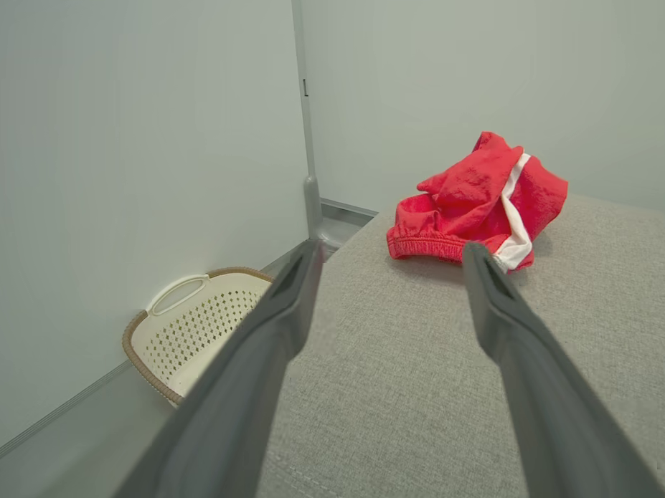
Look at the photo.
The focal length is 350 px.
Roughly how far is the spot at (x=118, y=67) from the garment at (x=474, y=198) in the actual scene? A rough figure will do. 477mm
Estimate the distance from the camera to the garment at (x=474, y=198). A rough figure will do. 313mm
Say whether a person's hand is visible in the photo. No, none visible
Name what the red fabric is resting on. A grey fabric-covered surface
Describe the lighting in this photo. The lighting is soft and even, with no harsh shadows.
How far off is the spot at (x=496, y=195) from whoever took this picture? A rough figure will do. 297mm
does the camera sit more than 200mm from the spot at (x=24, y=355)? Yep
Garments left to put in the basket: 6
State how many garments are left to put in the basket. 6 garments
